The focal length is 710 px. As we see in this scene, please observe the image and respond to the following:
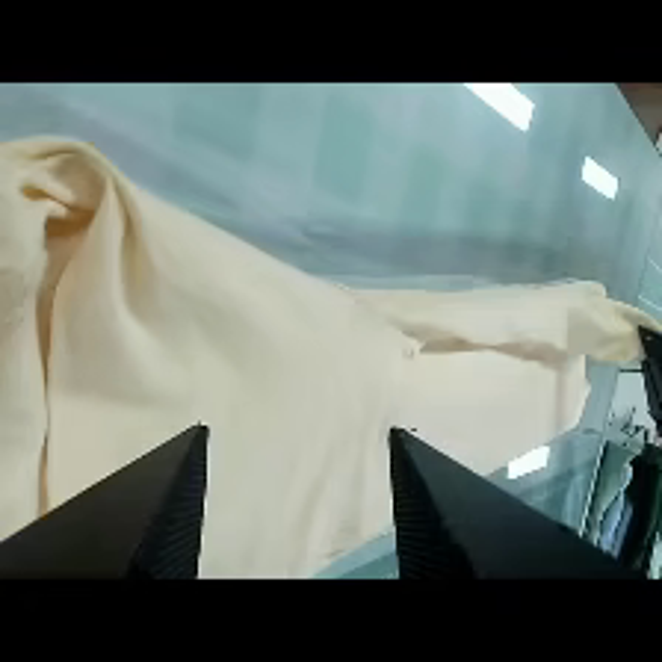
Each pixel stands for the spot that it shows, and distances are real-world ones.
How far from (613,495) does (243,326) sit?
83.6 centimetres

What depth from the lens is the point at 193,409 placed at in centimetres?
26.0

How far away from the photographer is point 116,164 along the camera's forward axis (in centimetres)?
21.3

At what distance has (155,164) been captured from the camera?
224mm

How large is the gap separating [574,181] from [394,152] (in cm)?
28.2

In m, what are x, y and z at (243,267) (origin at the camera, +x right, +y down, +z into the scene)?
(-0.024, -0.028, 0.267)

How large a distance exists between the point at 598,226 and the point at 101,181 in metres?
0.541

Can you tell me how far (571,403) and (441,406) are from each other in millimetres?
304

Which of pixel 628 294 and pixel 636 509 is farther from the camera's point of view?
pixel 636 509

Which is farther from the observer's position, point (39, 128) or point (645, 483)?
point (645, 483)

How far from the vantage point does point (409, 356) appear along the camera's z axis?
1.280 feet

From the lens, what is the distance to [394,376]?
379 millimetres

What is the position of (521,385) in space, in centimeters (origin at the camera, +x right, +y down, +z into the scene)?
(16.7, 3.4, 55.7)

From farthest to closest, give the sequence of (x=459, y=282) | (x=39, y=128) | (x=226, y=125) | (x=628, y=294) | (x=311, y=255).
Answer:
(x=628, y=294) > (x=459, y=282) > (x=311, y=255) > (x=226, y=125) > (x=39, y=128)

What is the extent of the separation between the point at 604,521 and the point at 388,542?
648 mm

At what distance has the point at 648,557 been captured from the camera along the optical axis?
3.204 ft

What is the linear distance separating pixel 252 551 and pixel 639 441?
2.745 ft

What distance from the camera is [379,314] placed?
13.91 inches

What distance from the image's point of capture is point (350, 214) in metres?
0.318

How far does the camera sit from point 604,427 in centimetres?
89.6

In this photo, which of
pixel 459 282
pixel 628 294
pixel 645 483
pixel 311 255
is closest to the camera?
pixel 311 255

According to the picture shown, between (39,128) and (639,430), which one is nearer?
(39,128)

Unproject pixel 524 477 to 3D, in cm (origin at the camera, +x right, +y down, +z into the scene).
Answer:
(19.6, 12.3, 64.4)
